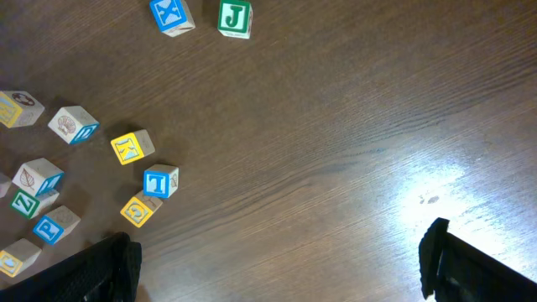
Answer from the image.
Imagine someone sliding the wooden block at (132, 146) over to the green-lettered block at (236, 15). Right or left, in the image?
right
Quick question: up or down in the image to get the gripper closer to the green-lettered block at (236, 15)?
up
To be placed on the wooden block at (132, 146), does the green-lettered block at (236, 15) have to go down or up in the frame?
down
